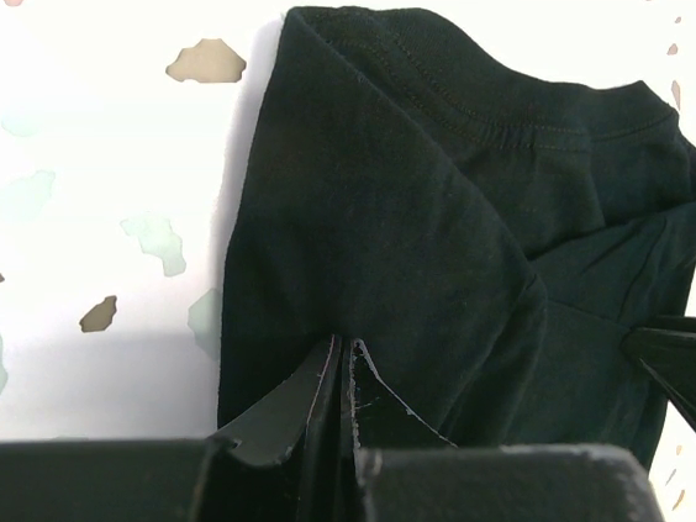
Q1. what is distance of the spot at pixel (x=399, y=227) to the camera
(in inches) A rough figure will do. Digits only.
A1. 6

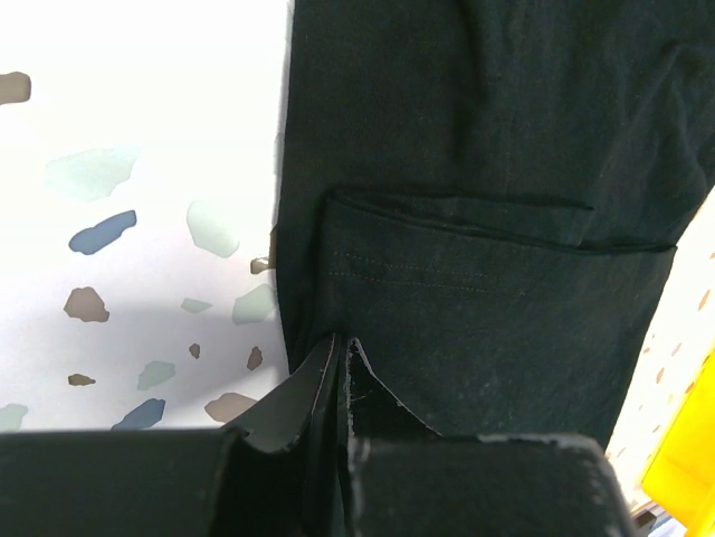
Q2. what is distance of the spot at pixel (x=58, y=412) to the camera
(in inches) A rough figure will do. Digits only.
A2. 5

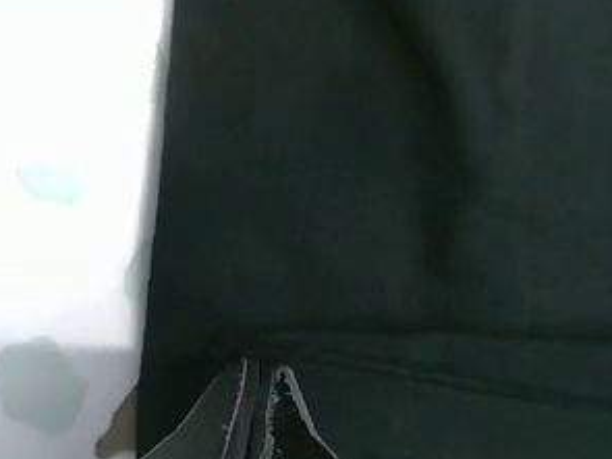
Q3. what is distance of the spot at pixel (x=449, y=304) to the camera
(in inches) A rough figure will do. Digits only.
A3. 7

